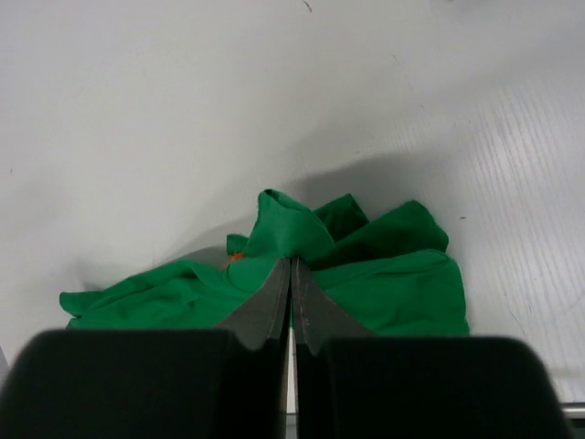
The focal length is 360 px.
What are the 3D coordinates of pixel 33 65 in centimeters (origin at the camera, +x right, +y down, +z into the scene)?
(-37.9, -23.1, 51.4)

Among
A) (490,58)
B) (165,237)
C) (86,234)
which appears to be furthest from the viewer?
(86,234)

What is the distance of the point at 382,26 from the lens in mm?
317

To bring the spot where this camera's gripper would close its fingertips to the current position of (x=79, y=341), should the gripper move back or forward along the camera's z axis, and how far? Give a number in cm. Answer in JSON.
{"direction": "back", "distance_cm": 11.5}

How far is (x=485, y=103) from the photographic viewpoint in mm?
295

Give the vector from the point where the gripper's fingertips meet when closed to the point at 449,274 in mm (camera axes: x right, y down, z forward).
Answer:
(138, 27, 162)

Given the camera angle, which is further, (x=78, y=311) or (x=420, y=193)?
(x=78, y=311)

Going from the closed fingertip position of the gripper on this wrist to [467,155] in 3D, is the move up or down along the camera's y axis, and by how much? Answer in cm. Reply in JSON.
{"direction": "up", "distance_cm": 7.8}

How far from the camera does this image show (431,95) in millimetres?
311

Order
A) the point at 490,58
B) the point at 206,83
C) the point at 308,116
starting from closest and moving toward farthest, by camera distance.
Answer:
the point at 490,58 → the point at 308,116 → the point at 206,83

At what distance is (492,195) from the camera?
30.5 centimetres

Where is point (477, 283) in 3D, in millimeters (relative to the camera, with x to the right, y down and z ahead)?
(167, 53, 322)

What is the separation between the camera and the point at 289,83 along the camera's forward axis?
1.186 ft

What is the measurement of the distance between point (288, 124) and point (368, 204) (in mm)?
117

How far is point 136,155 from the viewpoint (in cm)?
46.3

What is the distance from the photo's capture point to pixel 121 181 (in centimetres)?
48.2

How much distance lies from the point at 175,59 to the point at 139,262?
0.270 m

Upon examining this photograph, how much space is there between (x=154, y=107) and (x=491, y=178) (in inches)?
15.00

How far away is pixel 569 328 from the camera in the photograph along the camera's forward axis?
0.300 m

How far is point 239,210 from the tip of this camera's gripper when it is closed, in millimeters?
272

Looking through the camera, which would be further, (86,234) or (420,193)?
(86,234)

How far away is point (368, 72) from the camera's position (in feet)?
1.078

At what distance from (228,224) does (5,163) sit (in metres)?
0.444

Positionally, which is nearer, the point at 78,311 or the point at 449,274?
the point at 449,274

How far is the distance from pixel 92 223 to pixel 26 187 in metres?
0.158

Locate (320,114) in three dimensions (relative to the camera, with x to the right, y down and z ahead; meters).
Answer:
(0.027, -0.109, 0.354)

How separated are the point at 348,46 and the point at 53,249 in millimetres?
544
